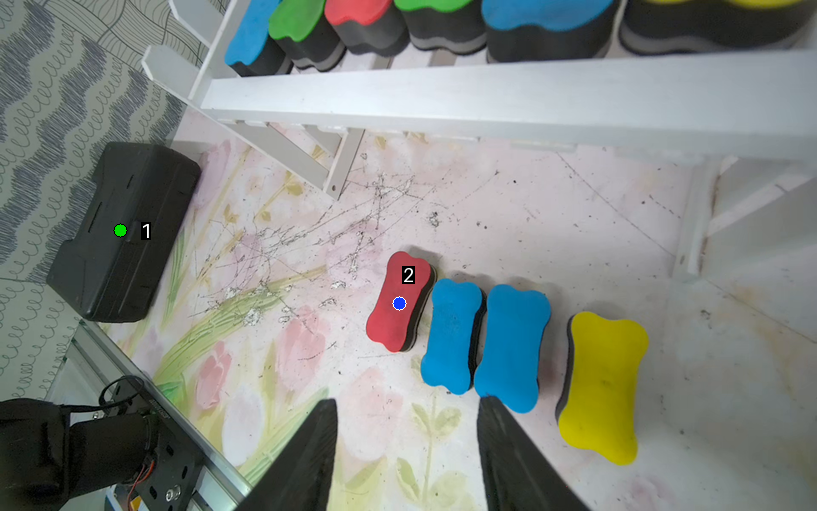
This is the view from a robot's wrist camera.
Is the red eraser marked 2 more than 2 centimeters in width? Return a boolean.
True
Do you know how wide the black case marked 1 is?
14.0 centimeters
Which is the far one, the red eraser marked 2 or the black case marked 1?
The black case
